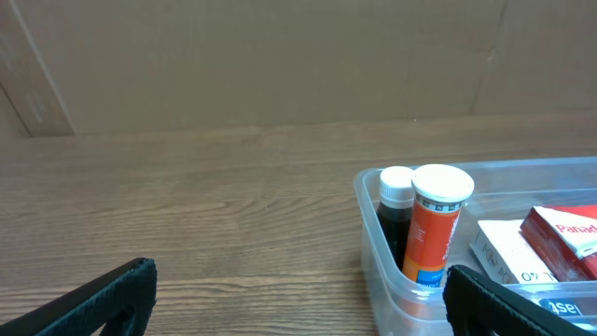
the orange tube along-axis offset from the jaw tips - 8 cm
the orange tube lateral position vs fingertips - right: 8 cm
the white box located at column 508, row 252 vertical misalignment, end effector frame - down: 10 cm
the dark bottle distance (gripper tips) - 15 cm
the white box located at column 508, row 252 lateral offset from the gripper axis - right: 18 cm
